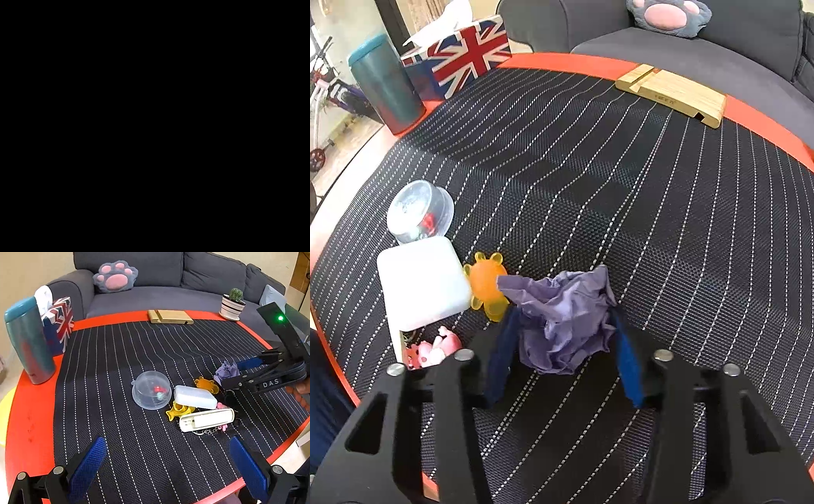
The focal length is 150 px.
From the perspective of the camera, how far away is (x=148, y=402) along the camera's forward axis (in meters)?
0.209

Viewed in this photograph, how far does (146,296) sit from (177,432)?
2.480ft

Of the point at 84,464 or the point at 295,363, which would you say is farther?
the point at 295,363

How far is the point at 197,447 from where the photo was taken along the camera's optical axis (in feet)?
0.575

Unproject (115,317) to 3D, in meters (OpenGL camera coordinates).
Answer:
(-0.123, 0.186, -0.438)

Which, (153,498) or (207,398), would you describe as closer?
(153,498)

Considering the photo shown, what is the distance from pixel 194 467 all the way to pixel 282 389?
0.297m

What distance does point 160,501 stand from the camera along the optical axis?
0.414 ft

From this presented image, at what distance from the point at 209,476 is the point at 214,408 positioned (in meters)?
0.089

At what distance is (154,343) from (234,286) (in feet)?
4.119

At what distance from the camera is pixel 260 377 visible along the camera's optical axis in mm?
160

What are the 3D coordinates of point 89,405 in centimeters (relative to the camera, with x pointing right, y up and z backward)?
(-9.8, -3.9, -21.2)

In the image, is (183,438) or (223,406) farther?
(223,406)

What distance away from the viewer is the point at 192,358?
0.942 ft

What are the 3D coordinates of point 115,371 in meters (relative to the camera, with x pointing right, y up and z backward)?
(-0.067, 0.011, -0.256)

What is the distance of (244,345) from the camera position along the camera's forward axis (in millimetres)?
385

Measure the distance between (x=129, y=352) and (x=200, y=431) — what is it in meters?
0.204

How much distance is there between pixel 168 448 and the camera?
0.174m

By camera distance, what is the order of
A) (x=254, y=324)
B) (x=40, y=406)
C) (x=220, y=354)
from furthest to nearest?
(x=254, y=324), (x=220, y=354), (x=40, y=406)

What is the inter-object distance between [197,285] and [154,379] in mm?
1143

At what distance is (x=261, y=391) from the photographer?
158mm

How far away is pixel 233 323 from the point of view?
505 millimetres

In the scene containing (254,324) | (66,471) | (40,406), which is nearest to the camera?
(66,471)
